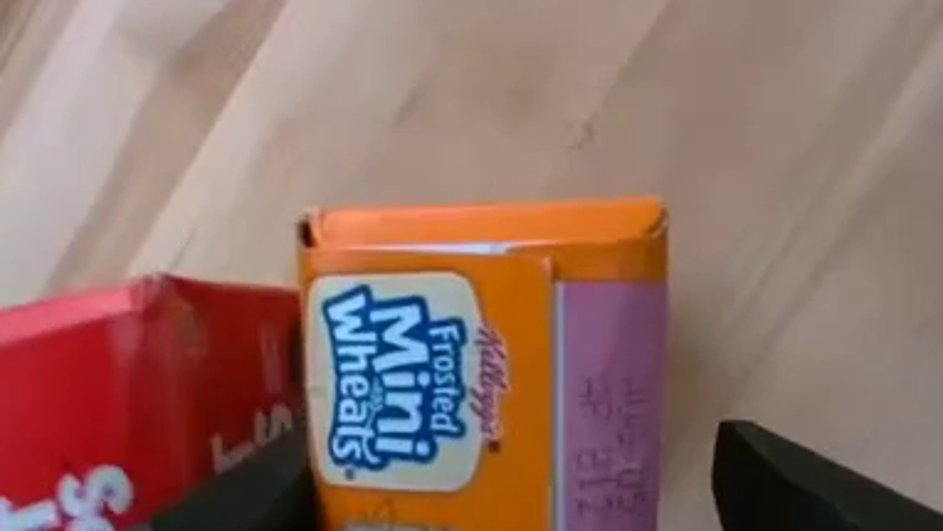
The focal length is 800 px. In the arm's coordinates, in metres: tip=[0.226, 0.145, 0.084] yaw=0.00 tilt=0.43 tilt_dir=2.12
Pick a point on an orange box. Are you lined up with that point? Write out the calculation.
Orange box: pixel (485, 324)
Where the gripper would land: (538, 459)
Gap right in the image ≈ 0.001 m
Gap up in the image ≈ 0.018 m
Image right, in the arm's axes = (cos(yaw), sin(yaw)) = (cos(0.00), sin(0.00)) = (1.000, 0.000)
Image up, in the arm's axes = (-sin(yaw), cos(yaw)) = (0.000, 1.000)
Move = gap right × image right + gap up × image up = 0.001 × (1.000, 0.000) + 0.018 × (0.000, 1.000) = (0.001, 0.018) m
Target = tip + move = (0.226, 0.145) + (0.001, 0.018) = (0.227, 0.163) m
Distance to move = √(0.001² + 0.018²) = 0.018 m
Lined up (within 0.02 m)? 0.018 < 0.02, so yes
